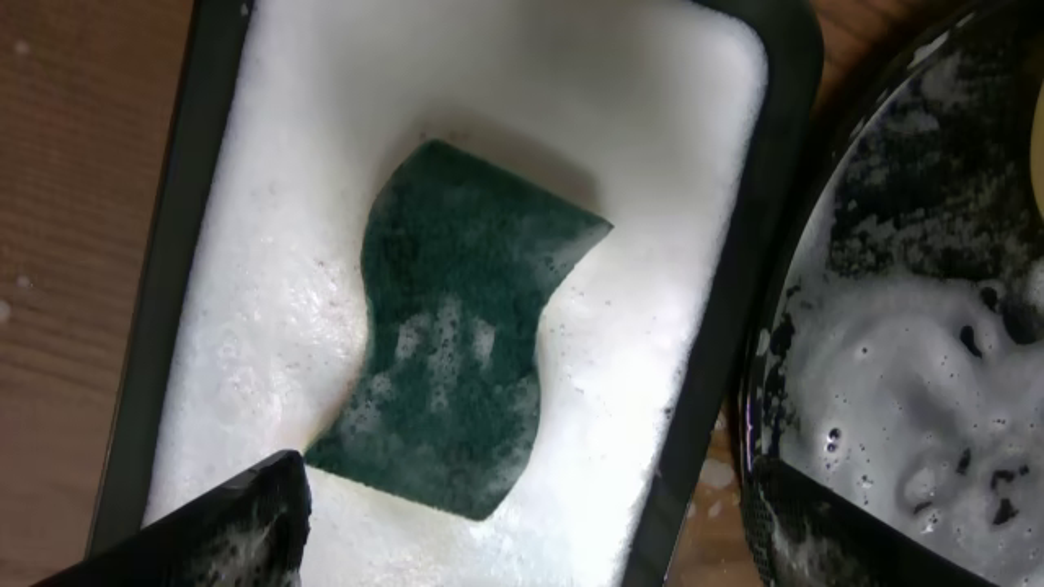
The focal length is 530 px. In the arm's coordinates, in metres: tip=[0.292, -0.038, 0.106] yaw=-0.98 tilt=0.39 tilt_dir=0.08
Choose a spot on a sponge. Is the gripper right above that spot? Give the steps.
Sponge: pixel (465, 328)
Spot straight below the gripper: (474, 367)
Gap right in the image ≈ -0.003 m
Gap up in the image ≈ 0.013 m
Image right, in the arm's axes = (cos(yaw), sin(yaw)) = (cos(-0.98), sin(-0.98)) = (0.557, -0.830)
Image up, in the arm's axes = (-sin(yaw), cos(yaw)) = (0.830, 0.557)
Move = gap right × image right + gap up × image up = -0.003 × (0.557, -0.830) + 0.013 × (0.830, 0.557) = (0.009, 0.010) m
Goal = tip + move = (0.292, -0.038) + (0.009, 0.010) = (0.301, -0.028) m
Length of the move = √(0.009² + 0.010²) = 0.013 m
Lined up (within 0.02 m)? 0.013 < 0.02, so yes
